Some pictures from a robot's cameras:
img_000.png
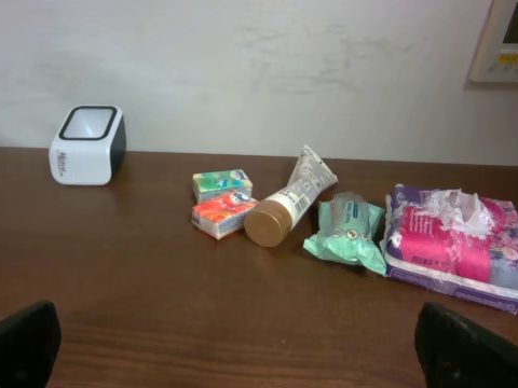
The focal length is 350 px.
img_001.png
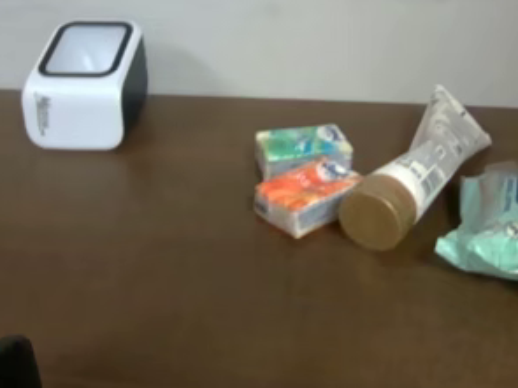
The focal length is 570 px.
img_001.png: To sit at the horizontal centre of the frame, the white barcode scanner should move right.
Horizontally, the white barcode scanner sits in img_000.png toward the left.
